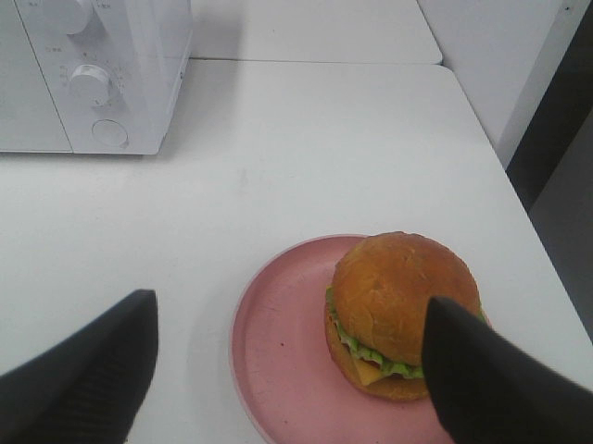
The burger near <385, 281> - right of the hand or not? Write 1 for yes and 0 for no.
1
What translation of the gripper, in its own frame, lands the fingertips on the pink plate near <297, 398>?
4 millimetres right, 185 millimetres down, 171 millimetres forward.
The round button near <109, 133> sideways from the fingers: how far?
188 millimetres left.
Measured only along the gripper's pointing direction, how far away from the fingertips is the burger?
166 millimetres.
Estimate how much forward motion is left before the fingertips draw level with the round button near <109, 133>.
386 millimetres.
